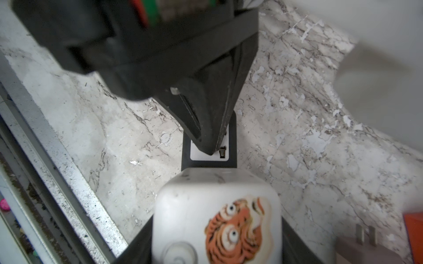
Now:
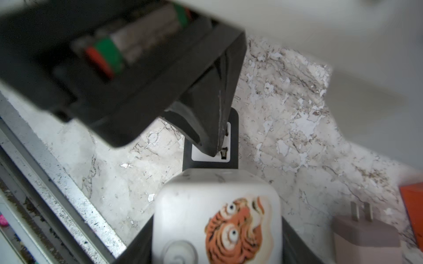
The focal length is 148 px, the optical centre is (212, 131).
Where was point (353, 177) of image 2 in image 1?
[359, 199]
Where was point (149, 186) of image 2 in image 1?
[157, 186]
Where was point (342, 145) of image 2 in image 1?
[350, 167]
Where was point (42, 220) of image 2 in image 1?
[44, 208]
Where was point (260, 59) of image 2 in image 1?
[277, 72]
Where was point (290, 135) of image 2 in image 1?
[301, 151]
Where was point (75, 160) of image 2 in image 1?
[85, 151]
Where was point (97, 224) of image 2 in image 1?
[99, 218]
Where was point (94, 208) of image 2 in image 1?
[98, 202]
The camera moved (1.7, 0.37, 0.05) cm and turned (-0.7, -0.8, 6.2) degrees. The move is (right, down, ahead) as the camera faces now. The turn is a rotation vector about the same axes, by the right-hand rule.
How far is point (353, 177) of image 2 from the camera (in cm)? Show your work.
Same point in image 1: (359, 199)
Lens distortion: small
Without the rotation = (359, 199) rotated by (0.7, 0.8, -6.2) degrees = (369, 181)
Shift in x = 369 - 353 = 16 px
Pixels from centre = 369 - 212 = 157 px
Depth = (focal length × move right - pixels from centre × move ahead) / shift = (148 × 1.7 - 157 × 0.05) / 16 = (251.6 - 7.85) / 16 = 243.75 / 16 = 15.2 cm
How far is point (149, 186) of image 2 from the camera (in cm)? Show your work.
Same point in image 1: (157, 186)
Lens distortion: small
Without the rotation = (157, 186) rotated by (0.7, 0.8, -6.2) degrees = (166, 189)
Shift in x = 166 - 149 = 17 px
Pixels from centre = 166 - 212 = -46 px
Depth = (focal length × move right - pixels from centre × move ahead) / shift = (148 × 1.7 - (-46) × 0.05) / 17 = (251.6 - (-2.3)) / 17 = 253.9 / 17 = 14.9 cm
